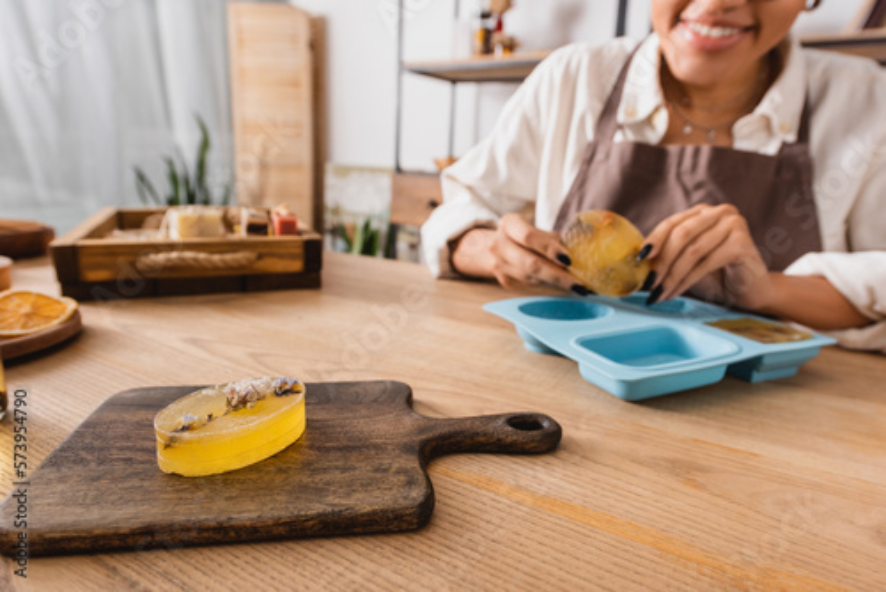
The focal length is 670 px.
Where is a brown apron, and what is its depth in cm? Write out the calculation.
Position in the image: (700, 181)
Edges: (583, 163), (814, 206)
Apparent size = √((814 - 583)² + (206 - 163)²) = 235 px
Real size ≈ 25.1 cm
Distance from the camera = focal length × real size / apparent size = 670 × 25.1 / 235 = 71.6 cm
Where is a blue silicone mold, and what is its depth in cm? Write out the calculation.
Position in the image: (651, 342)
Edges: (484, 307), (814, 357)
Apparent size = √((814 - 484)² + (357 - 307)²) = 334 px
Real size ≈ 24.7 cm
Distance from the camera = focal length × real size / apparent size = 670 × 24.7 / 334 = 49.5 cm
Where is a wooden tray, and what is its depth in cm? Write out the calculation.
Position in the image: (132, 279)
Edges: (54, 257), (319, 264)
Apparent size = √((319 - 54)² + (264 - 257)²) = 265 px
Real size ≈ 25.5 cm
Distance from the camera = focal length × real size / apparent size = 670 × 25.5 / 265 = 64.5 cm
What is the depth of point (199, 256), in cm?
63.4
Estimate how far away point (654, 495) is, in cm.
35.5
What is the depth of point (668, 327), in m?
0.515
